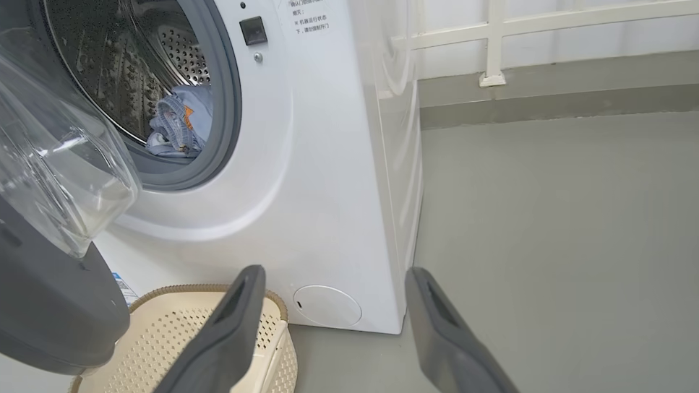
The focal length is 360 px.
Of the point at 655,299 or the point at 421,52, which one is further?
the point at 421,52

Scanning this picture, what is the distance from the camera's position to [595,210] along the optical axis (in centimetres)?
66.2

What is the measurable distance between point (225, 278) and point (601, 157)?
805 millimetres

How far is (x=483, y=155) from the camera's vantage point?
0.887 metres

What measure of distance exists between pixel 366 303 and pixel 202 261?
0.250m

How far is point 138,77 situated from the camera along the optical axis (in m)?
0.617

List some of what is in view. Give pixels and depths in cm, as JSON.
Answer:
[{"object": "drum", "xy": [129, 67], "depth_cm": 60.5}, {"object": "basket", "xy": [267, 384], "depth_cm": 36.4}]

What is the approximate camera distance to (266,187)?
1.344ft

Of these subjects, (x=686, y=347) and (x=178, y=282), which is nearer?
(x=686, y=347)

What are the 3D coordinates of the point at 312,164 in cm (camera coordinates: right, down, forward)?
(-3.8, -3.3, 36.4)

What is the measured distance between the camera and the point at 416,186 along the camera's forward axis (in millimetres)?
667

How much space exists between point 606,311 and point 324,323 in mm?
394

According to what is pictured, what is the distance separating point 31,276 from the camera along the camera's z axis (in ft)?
0.617

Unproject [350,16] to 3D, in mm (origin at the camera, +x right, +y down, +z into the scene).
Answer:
(1, -141, 284)

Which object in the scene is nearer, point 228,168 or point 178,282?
point 228,168

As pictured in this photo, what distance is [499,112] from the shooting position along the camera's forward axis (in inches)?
37.60

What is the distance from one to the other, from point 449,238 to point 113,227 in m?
0.574

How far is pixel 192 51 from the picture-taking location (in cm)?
63.5
